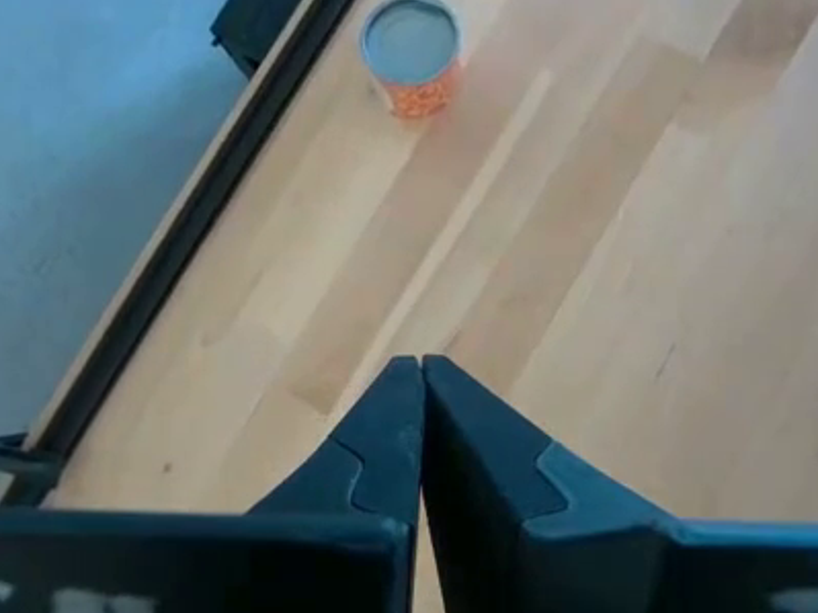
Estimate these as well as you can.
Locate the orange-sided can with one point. 409,54
